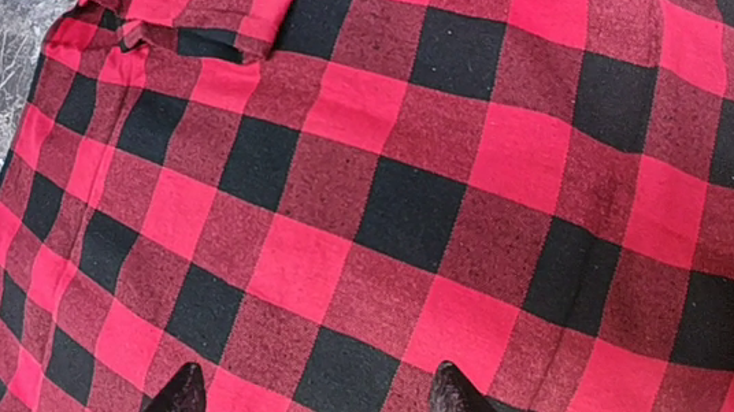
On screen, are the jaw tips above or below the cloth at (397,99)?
below
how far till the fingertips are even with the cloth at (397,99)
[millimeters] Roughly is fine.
143
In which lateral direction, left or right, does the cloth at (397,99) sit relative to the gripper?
right
